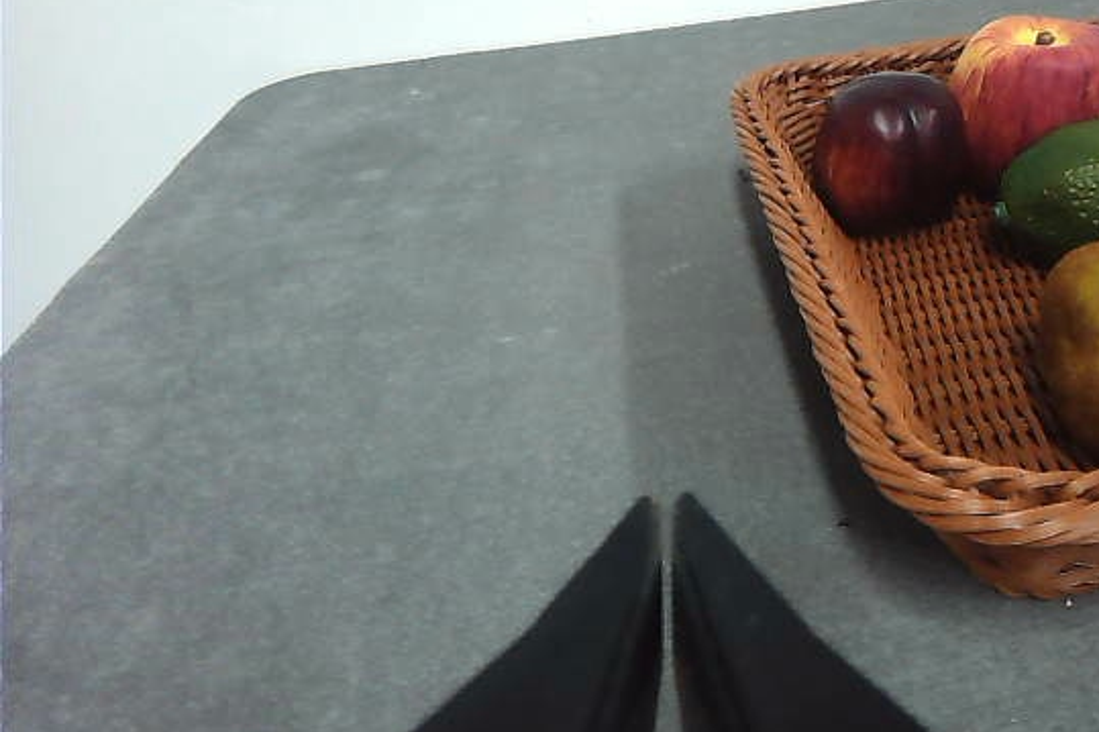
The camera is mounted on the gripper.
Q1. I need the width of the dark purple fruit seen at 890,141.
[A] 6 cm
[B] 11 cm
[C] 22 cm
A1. A

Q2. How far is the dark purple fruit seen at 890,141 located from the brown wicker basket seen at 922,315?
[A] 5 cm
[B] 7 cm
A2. B

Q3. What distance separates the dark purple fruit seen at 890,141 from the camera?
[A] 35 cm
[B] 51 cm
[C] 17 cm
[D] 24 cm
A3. A

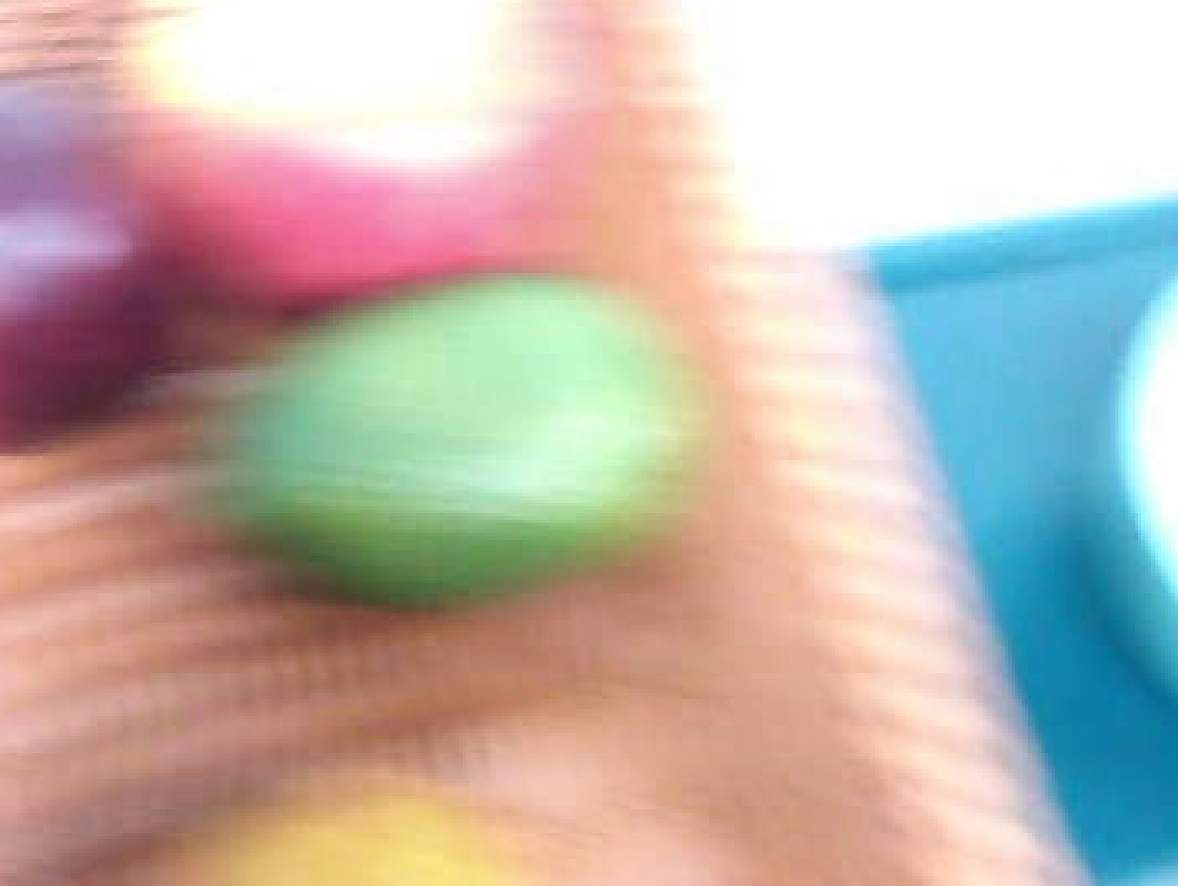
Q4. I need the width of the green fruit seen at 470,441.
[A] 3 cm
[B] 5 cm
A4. B

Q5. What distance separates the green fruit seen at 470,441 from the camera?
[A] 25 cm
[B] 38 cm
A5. A

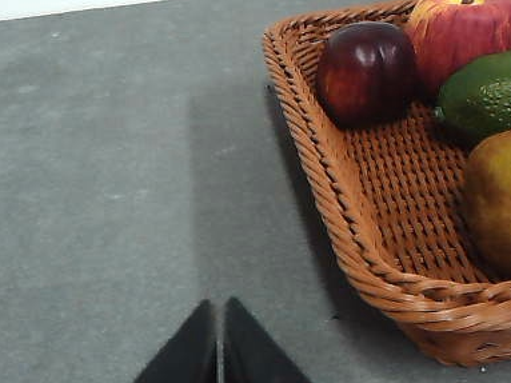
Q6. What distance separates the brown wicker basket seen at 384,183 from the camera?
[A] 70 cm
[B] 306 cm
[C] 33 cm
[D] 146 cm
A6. C

